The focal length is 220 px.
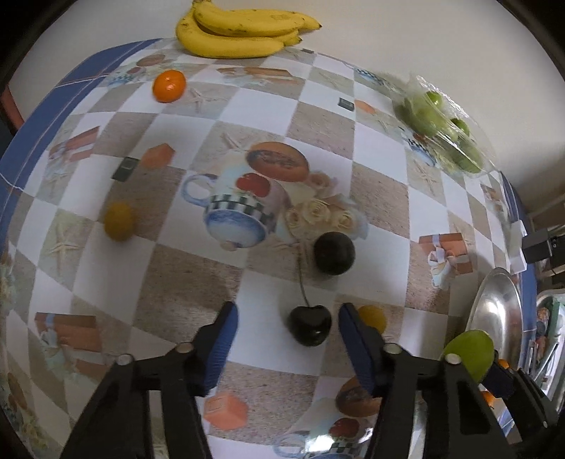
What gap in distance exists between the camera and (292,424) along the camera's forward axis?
115mm

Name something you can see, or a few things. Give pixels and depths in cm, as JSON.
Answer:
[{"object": "small yellow fruit", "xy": [371, 318], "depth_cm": 12.9}, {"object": "dark cherry", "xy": [310, 329], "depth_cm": 12.1}]

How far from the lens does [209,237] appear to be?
141 mm

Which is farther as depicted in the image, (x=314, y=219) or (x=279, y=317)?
(x=314, y=219)

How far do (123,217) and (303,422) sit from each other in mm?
188

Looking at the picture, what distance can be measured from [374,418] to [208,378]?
5.84 inches

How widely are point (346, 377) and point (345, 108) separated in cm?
27.0

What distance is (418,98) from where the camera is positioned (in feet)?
0.659

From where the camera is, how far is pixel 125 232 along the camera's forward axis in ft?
0.382

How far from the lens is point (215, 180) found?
0.498 feet

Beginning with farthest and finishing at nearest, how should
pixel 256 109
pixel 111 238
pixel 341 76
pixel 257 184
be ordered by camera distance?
pixel 341 76, pixel 256 109, pixel 257 184, pixel 111 238

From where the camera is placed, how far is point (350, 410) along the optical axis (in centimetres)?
12.5

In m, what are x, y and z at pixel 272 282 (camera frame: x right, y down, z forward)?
(-0.009, 0.023, 0.142)

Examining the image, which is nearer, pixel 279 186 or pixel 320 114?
pixel 279 186

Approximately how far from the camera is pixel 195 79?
0.594 feet

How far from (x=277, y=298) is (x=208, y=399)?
0.086 metres

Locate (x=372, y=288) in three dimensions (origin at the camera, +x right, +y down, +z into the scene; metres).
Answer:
(0.066, 0.031, 0.155)

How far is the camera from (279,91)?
0.639 ft
